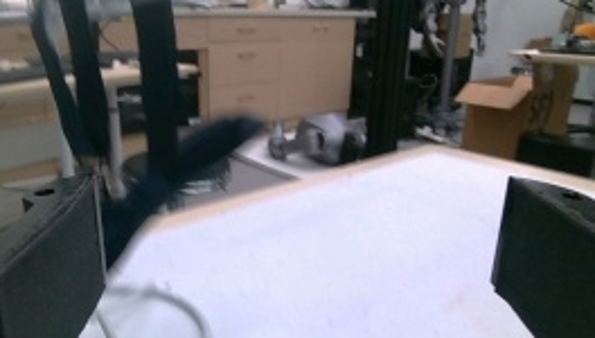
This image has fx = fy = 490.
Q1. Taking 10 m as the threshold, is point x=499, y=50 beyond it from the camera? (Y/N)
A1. N

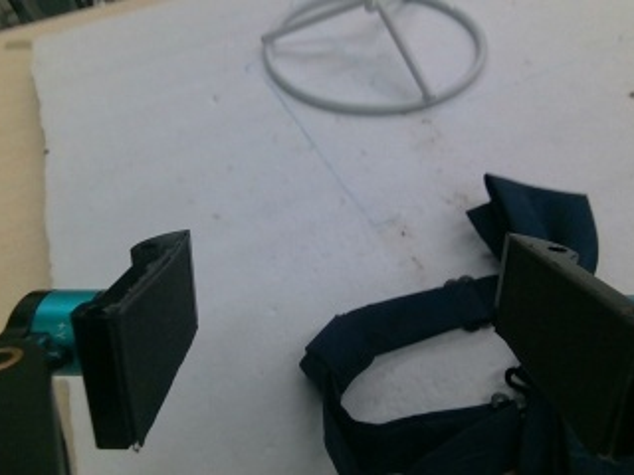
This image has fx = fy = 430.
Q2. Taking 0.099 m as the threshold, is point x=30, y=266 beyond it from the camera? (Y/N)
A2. Y

